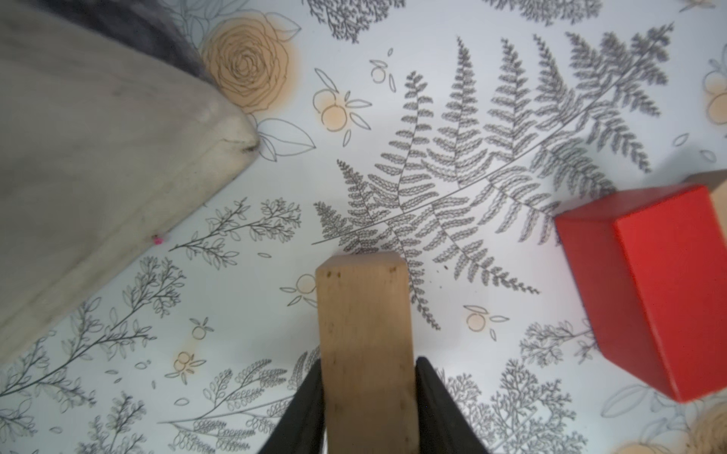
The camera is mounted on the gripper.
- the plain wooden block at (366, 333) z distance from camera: 0.082 metres.
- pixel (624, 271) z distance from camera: 0.081 metres.
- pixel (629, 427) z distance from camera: 0.106 metres.
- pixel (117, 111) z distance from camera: 0.070 metres.
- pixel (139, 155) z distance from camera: 0.090 metres.
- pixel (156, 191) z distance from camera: 0.105 metres.
